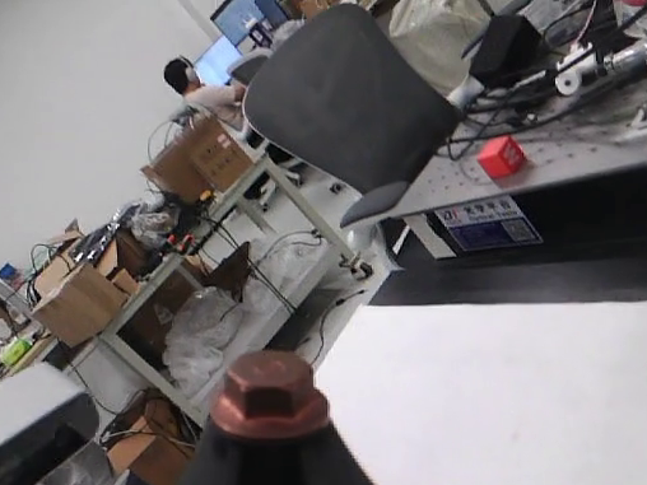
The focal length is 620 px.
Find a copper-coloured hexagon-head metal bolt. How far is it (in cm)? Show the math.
Pixel: (271, 400)
Edges: (220, 395), (322, 395)
Span in pixels = 322 − 220 = 102 px
Real span ≈ 1.8 cm
Distance = focal length × real span / span in pixels = 620 × 1.8 / 102 = 10.9 cm
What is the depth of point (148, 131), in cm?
434.6
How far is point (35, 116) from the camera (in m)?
4.13
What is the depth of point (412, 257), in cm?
89.9
